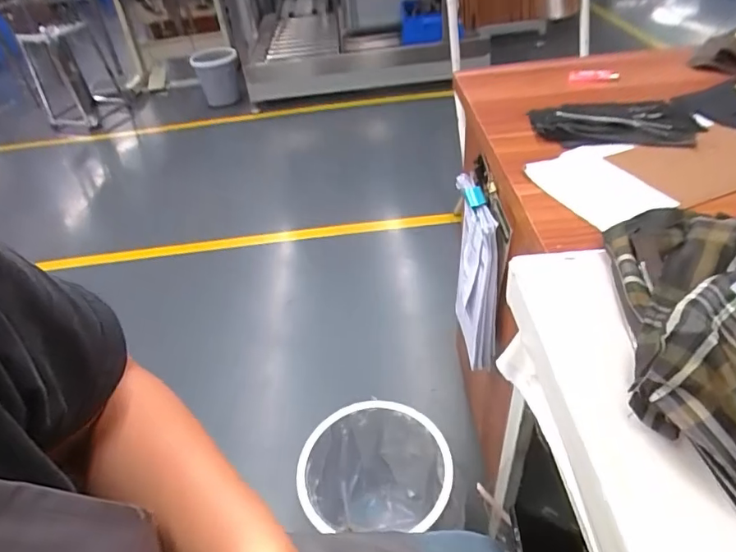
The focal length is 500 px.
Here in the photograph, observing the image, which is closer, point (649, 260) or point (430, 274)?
point (649, 260)

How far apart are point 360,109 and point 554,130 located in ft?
6.642

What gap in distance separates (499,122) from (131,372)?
634mm

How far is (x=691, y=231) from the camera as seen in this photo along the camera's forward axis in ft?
1.517

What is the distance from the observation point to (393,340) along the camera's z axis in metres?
1.932

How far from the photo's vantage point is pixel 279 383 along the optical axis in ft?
7.141

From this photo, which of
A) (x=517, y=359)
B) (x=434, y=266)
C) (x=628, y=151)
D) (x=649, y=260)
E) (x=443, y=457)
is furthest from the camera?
(x=434, y=266)

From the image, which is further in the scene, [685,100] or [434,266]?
[434,266]

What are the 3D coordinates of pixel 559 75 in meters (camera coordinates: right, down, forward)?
(0.335, -0.351, 0.878)

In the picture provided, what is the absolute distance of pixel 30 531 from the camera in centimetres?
18.5

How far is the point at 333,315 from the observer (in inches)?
78.94

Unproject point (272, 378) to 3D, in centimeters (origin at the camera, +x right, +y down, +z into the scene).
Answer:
(-41.4, 44.3, 217.4)

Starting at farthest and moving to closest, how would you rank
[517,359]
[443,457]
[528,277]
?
[443,457]
[517,359]
[528,277]

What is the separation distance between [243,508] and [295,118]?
2705 millimetres

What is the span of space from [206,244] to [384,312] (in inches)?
27.76

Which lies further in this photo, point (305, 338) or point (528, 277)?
point (305, 338)

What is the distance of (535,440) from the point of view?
778 millimetres

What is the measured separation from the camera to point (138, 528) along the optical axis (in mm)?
227

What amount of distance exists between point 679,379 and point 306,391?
6.207ft

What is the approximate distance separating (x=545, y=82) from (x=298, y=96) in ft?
6.555

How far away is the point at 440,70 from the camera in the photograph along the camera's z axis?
2.443m

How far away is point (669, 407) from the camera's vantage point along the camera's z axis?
34.6cm

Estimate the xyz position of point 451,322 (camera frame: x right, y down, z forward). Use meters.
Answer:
(0.297, 0.165, 1.787)
